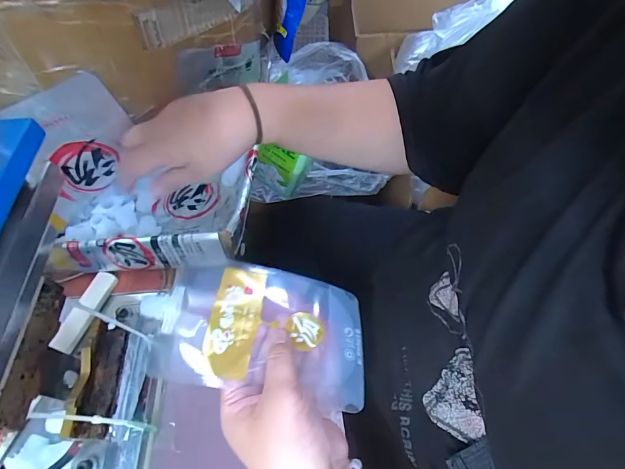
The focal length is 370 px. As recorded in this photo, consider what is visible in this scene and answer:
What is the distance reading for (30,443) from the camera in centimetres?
33.3

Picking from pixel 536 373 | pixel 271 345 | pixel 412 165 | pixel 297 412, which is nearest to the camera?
pixel 536 373

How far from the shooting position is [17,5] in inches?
10.63

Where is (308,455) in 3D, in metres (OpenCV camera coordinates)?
(-0.003, 0.144, 0.239)

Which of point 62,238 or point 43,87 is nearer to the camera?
point 43,87

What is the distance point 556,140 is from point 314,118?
0.684 feet

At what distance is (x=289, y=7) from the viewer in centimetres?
46.7

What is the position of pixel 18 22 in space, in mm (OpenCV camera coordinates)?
(-223, -161, 279)

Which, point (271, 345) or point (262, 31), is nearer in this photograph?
point (271, 345)

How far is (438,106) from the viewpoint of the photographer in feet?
1.213

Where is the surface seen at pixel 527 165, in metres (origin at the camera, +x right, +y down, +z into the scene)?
(0.130, -0.041, 0.221)

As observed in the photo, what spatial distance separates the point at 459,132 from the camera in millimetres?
381

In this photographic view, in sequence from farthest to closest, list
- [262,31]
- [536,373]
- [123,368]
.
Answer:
[262,31] > [123,368] > [536,373]

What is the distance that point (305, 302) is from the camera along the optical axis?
341 mm

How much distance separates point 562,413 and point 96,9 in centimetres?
41.7

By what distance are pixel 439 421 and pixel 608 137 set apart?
0.686ft

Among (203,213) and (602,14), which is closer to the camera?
(602,14)

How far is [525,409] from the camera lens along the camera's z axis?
19.1 centimetres

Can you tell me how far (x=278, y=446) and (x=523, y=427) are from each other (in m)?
0.146

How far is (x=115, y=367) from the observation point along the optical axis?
35.3 centimetres

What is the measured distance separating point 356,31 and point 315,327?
1150mm

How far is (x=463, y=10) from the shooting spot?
26.45 inches

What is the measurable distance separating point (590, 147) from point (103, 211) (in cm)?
47.2
